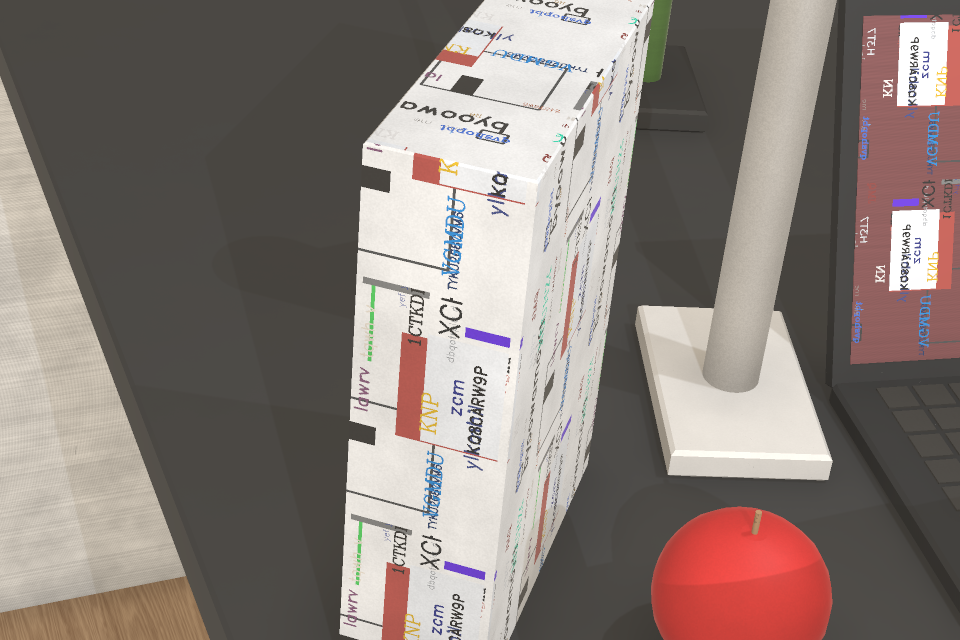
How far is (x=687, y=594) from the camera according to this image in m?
0.670

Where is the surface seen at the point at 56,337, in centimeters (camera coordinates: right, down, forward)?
(-42.1, 1.7, 175.5)

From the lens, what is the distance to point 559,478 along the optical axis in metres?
0.737

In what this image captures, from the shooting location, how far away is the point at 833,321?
853 mm

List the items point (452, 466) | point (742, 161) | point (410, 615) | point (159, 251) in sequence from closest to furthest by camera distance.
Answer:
point (452, 466), point (410, 615), point (742, 161), point (159, 251)

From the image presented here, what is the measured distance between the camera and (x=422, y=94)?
1.953 ft

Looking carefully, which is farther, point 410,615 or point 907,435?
point 907,435

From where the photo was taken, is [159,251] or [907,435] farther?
[159,251]

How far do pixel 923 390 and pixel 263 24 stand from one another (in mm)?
534

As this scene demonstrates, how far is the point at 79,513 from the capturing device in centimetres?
188.7

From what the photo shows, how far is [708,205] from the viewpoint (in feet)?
3.348

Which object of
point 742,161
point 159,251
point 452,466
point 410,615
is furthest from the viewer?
point 159,251

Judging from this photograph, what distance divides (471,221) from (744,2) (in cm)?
75.9

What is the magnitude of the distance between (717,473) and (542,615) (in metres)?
0.127

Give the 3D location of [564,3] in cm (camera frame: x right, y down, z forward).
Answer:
(3.2, -12.0, 66.8)

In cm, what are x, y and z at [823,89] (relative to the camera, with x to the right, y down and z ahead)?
(22.6, -15.2, 116.3)

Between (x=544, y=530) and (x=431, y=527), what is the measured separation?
102 millimetres

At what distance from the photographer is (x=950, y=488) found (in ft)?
2.608

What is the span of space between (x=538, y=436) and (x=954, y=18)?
0.324 metres

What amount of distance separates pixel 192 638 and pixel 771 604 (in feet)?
4.399

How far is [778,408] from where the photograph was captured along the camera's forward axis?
0.832m

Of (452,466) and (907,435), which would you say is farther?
(907,435)

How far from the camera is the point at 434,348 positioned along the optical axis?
597 millimetres
